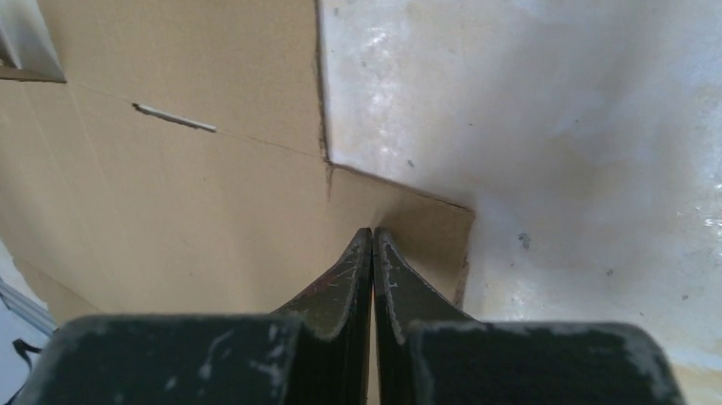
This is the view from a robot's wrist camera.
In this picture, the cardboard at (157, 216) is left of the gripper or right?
Left.
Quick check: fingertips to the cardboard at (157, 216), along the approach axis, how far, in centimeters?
6.6 cm.
